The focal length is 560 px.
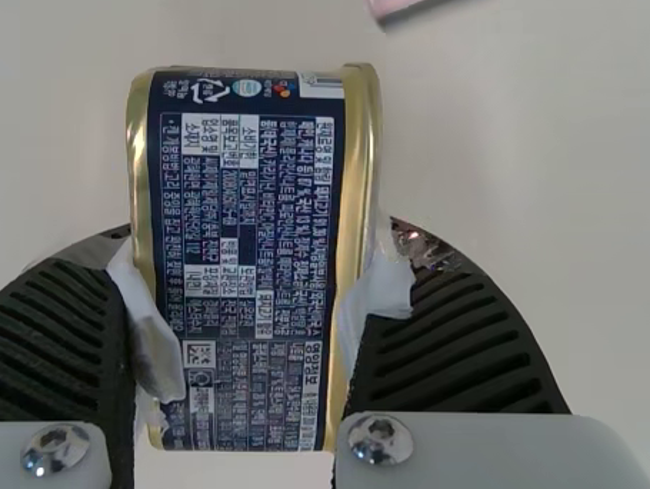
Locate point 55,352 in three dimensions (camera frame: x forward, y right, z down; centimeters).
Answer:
(8.2, -4.0, 1.6)

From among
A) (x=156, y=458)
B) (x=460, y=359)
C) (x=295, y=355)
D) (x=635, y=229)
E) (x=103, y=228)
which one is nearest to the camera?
(x=460, y=359)

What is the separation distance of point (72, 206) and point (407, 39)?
14.2 centimetres

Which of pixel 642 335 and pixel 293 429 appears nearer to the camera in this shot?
pixel 293 429

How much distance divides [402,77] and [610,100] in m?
0.100

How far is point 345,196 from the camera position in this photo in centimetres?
10.2

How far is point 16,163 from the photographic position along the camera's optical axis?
0.629ft

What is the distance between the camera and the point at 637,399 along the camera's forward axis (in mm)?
313

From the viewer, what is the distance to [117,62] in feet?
0.627

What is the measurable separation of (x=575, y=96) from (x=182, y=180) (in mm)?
206

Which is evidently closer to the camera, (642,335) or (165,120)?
(165,120)

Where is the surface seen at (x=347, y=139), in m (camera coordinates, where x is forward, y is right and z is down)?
(0.098, 0.004, -0.018)

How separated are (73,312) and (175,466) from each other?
0.181m

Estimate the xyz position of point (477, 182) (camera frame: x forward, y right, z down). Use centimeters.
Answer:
(24.5, 6.6, -2.7)

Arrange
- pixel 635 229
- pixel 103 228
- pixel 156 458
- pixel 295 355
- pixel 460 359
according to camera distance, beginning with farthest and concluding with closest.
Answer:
1. pixel 635 229
2. pixel 156 458
3. pixel 103 228
4. pixel 295 355
5. pixel 460 359

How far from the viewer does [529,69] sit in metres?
0.236

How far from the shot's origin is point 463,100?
232 millimetres

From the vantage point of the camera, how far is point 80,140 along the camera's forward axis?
195 mm

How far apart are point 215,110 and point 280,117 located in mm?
11

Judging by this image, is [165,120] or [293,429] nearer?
[165,120]

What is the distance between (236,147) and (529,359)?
0.058 m

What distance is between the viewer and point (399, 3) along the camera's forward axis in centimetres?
21.3

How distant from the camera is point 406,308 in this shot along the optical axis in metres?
0.095
